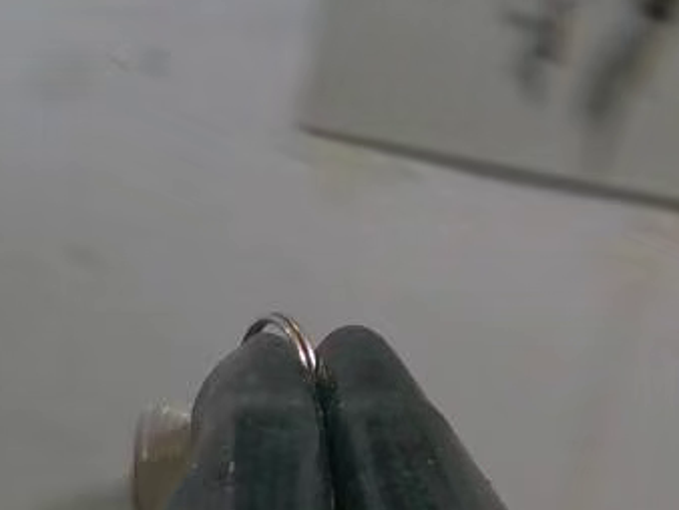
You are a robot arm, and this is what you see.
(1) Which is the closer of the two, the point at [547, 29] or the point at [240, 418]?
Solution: the point at [240, 418]
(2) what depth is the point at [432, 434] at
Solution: 74 millimetres
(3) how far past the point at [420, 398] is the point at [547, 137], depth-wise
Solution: 510 millimetres
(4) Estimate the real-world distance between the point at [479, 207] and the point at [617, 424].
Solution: 186 millimetres
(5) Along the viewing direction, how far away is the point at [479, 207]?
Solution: 620 millimetres
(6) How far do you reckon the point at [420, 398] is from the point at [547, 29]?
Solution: 537 millimetres
